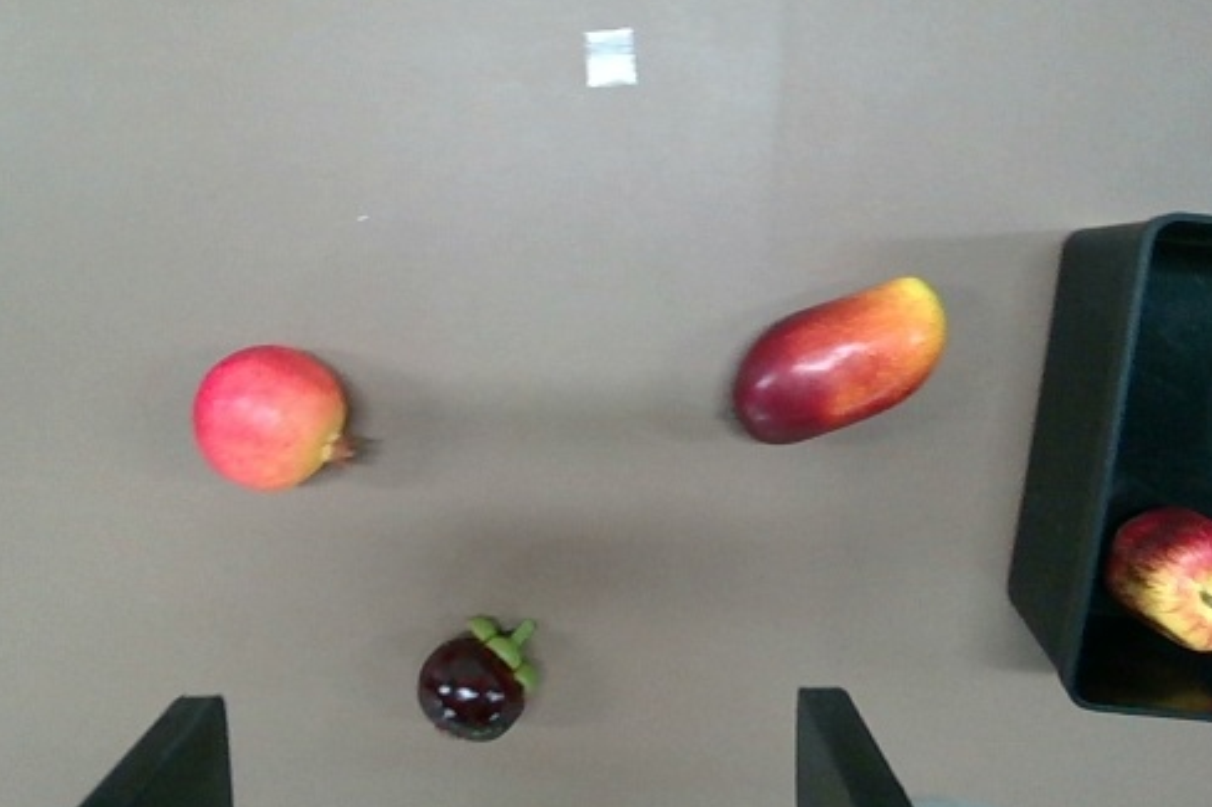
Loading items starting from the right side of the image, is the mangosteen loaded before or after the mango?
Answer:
After.
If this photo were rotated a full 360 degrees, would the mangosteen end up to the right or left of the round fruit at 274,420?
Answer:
Right.
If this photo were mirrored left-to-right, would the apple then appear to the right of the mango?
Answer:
No.
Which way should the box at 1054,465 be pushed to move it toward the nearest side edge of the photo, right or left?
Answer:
Right.
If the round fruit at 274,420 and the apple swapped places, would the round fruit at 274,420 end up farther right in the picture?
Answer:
Yes.
